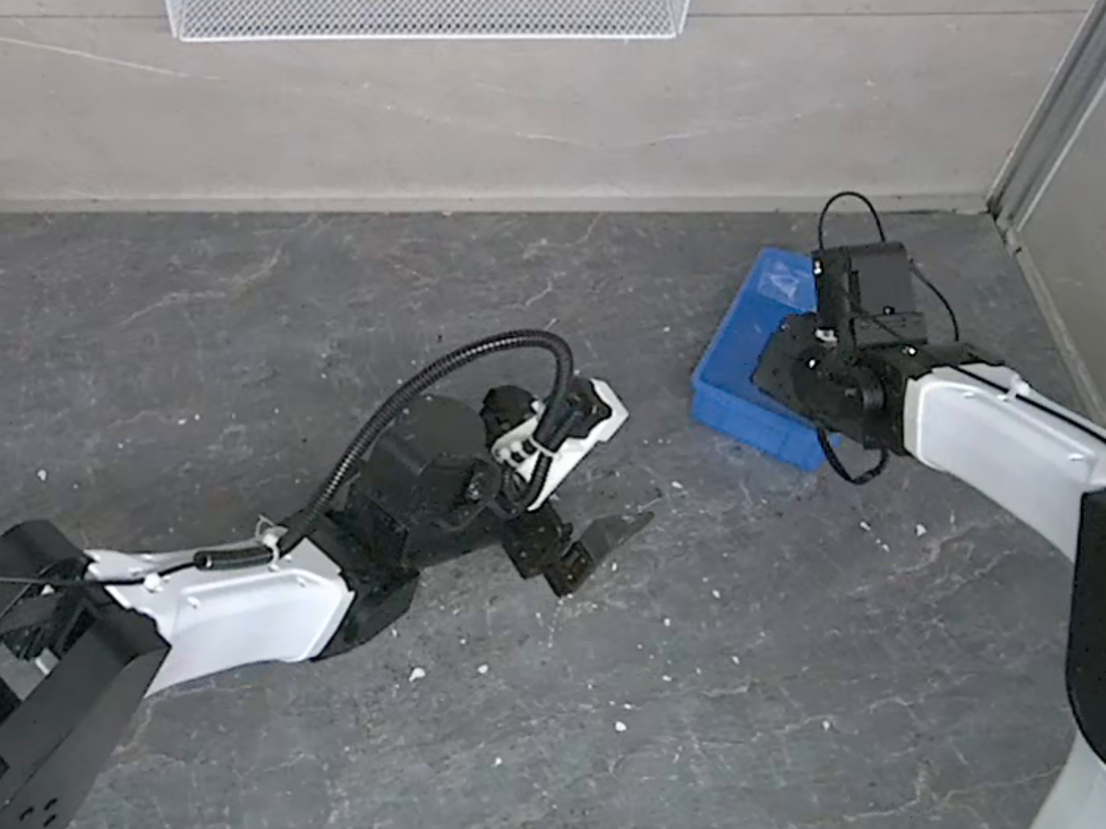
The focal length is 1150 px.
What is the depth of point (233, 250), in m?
1.208
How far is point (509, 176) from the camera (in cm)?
124.4
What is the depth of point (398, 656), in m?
0.920
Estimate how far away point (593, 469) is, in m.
1.030
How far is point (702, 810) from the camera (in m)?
0.844
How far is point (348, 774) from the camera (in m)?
0.859
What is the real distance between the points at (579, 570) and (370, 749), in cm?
23.3
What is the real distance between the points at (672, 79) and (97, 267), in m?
0.616
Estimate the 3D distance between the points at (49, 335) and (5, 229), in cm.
16.4
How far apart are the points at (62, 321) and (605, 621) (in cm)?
59.5
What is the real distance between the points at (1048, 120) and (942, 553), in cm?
48.4
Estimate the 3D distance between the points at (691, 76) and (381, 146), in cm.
32.2
